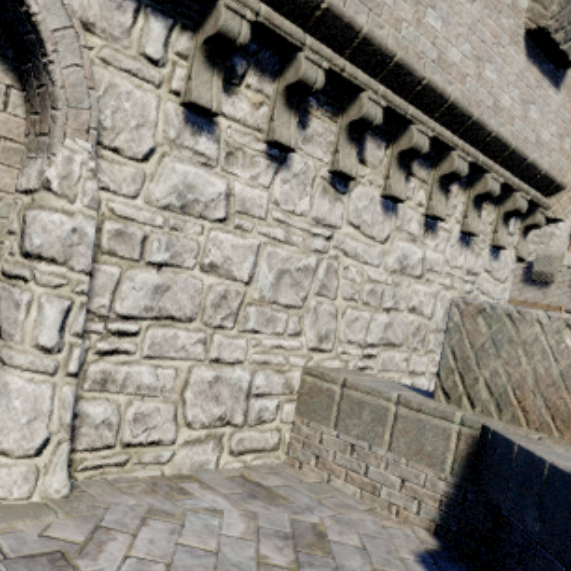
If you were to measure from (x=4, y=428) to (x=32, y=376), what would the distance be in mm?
388

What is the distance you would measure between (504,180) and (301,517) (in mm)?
5837

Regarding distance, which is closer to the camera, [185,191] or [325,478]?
[185,191]

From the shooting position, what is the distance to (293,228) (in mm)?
6005

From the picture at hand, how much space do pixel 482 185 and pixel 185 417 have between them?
17.5 ft

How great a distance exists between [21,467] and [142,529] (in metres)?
0.92

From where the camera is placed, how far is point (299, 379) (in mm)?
6396

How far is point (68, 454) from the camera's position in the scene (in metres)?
4.23

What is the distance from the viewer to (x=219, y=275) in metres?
5.35

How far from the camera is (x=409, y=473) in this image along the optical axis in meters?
5.49

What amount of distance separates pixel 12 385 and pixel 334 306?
3695 mm

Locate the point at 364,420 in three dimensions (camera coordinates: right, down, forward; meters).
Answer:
(0.73, 1.28, 5.84)

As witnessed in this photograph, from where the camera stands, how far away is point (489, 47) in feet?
25.2

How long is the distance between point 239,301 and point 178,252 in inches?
34.7

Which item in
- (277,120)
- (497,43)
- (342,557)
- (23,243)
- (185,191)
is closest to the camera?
(23,243)

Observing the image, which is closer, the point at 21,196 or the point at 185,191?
the point at 21,196

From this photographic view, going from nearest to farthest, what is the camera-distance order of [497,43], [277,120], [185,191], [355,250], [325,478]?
1. [185,191]
2. [277,120]
3. [325,478]
4. [355,250]
5. [497,43]

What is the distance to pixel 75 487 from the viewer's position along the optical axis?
4385mm

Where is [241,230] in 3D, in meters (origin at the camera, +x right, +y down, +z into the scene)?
(-0.42, -0.52, 5.48)

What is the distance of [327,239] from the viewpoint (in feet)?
21.1

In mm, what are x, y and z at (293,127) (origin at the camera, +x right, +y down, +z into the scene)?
(63, -1504, 5632)

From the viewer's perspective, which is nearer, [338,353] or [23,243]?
[23,243]

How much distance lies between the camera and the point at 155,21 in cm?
449
